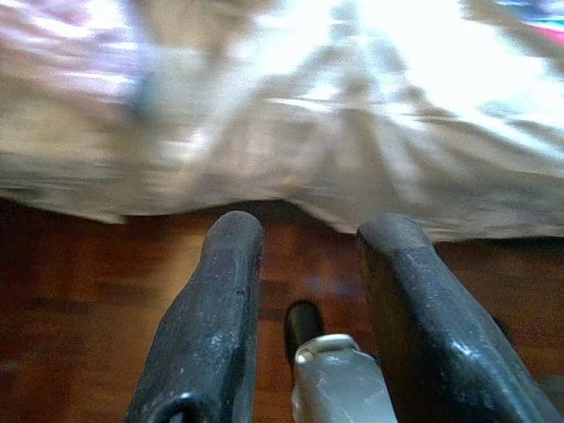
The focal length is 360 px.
Which has the larger depth value, the spot at pixel column 390, row 202 or the spot at pixel column 228, row 247? Reply in plain English.
The spot at pixel column 390, row 202 lies farther out.

Next: the spot at pixel column 19, row 84 or the spot at pixel column 233, row 293, which is closer to the camera? Reply in plain English.
The spot at pixel column 233, row 293 sits closer.

Give me the depth of the spot at pixel column 285, row 181. A rough figure will do. Reply in plain English.
That's 34 centimetres.

i need the depth for the spot at pixel column 44, row 33
A rough figure will do. Reply in plain English.
The depth is 23 centimetres.

Distance from the spot at pixel column 285, row 181 to the spot at pixel column 233, row 293? A rough figure will do. Reply in plain English.
~28 centimetres

distance from the spot at pixel column 19, row 84 to the spot at pixel column 124, row 16? A rough figure will do. Reply in plain English.
It's about 11 centimetres.

